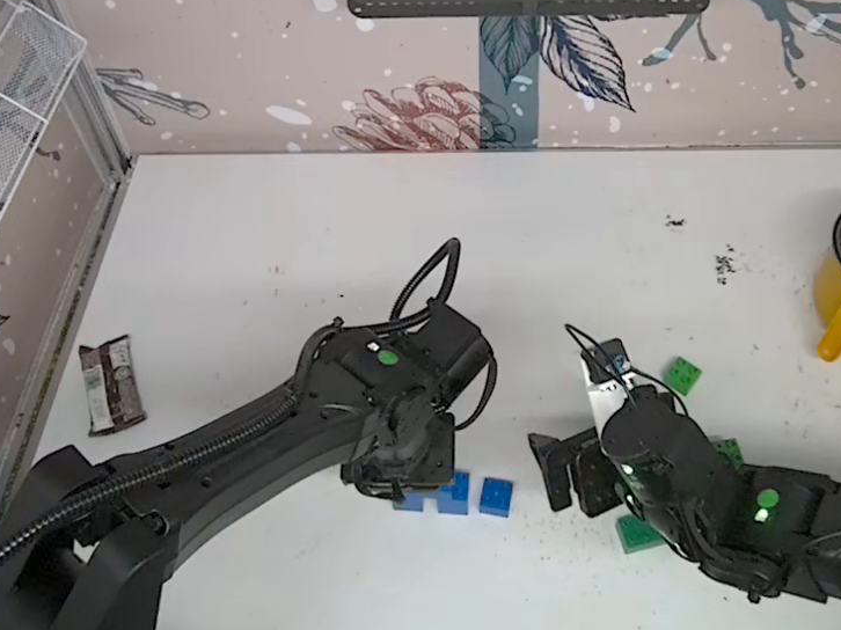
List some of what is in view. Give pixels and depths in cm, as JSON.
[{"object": "brown snack wrapper", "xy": [110, 383], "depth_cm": 98.2}]
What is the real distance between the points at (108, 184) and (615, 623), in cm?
94.0
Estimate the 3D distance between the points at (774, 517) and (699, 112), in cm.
75.0
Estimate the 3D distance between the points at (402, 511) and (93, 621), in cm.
49.4
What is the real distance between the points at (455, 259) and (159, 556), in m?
0.371
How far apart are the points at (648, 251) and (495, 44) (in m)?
0.346
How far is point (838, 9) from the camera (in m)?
1.100
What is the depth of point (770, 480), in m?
0.611
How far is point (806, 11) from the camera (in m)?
1.105
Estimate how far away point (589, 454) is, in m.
0.711
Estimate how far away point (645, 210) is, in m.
1.164
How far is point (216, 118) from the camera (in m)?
1.229
